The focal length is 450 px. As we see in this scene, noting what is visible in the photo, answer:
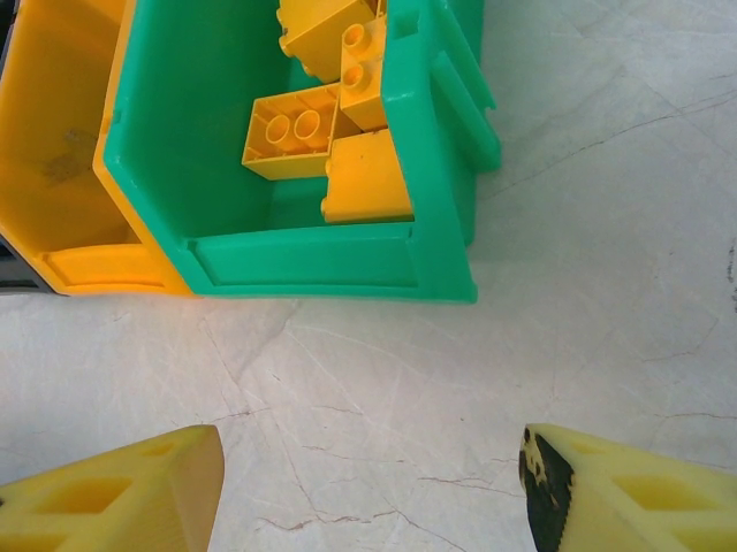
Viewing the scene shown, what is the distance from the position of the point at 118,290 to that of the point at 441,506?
18.2cm

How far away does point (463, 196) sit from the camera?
15.3 centimetres

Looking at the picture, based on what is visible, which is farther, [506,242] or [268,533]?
[268,533]

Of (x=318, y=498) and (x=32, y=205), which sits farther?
(x=32, y=205)

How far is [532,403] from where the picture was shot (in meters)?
0.146

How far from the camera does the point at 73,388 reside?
11.47 inches

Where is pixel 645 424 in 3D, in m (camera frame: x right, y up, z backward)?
(0.081, -0.043, -0.129)

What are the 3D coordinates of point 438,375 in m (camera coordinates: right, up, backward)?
(0.027, -0.036, -0.165)

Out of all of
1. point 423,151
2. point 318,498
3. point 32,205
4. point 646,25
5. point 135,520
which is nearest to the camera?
point 135,520

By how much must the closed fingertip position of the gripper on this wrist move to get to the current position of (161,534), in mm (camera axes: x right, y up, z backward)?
(-32, -4, 24)

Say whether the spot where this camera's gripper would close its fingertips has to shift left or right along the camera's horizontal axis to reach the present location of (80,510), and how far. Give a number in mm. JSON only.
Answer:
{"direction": "left", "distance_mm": 46}

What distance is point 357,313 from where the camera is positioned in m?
0.188

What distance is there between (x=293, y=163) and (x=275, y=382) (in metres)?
0.097

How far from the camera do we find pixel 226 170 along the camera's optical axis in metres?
0.193

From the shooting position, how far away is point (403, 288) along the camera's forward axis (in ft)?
0.464

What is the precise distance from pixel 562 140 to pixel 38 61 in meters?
0.267

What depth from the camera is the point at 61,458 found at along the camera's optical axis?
0.930 ft

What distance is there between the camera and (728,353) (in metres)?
0.122

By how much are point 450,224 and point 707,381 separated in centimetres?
8.4

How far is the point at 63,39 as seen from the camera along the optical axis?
0.819 feet

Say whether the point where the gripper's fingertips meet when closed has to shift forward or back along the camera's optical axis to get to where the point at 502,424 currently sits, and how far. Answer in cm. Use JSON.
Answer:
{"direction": "forward", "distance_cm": 5.7}

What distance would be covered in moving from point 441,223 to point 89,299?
0.274 metres

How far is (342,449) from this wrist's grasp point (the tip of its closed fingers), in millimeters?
93

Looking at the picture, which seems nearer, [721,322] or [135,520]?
[135,520]

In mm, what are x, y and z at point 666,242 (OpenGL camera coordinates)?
(91, 11, -135)

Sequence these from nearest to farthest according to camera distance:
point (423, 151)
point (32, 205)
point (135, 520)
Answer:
point (135, 520)
point (423, 151)
point (32, 205)

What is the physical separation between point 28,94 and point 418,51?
23.9 cm
